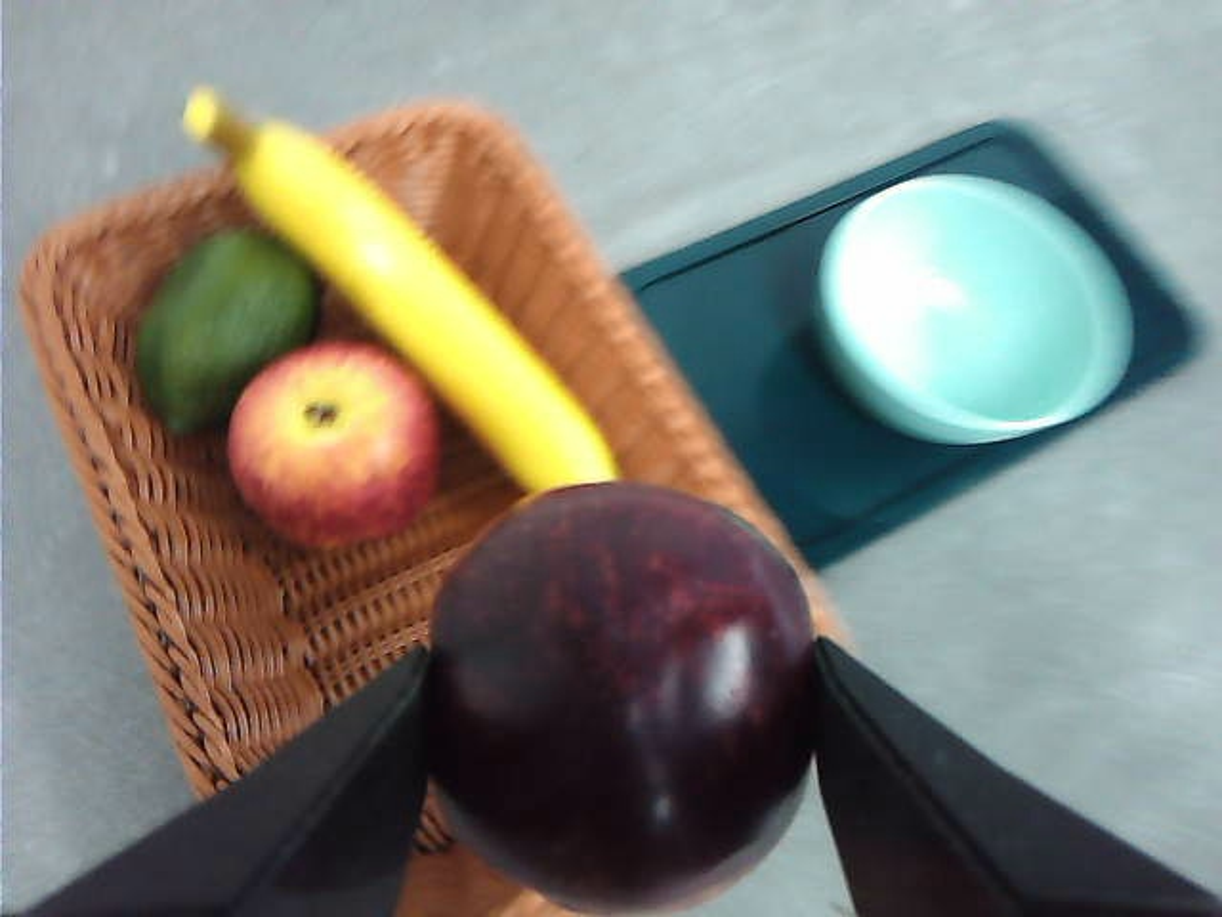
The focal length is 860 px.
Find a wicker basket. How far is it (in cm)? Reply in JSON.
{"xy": [260, 631], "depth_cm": 30.7}
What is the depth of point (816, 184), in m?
0.452
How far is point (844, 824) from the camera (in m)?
0.104
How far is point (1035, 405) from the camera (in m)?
0.362
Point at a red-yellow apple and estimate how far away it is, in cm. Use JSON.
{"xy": [333, 428], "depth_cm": 28.5}
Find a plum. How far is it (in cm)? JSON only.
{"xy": [621, 688], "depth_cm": 9.7}
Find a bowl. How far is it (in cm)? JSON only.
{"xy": [974, 319], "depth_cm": 41.4}
